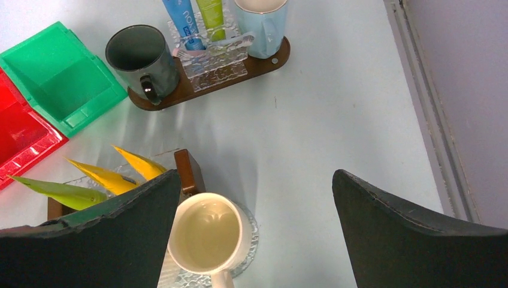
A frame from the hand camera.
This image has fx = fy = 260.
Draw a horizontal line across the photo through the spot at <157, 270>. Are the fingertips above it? yes
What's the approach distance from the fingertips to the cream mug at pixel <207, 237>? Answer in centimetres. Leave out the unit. 4.4
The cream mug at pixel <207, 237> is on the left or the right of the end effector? left
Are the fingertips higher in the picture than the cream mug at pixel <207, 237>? yes
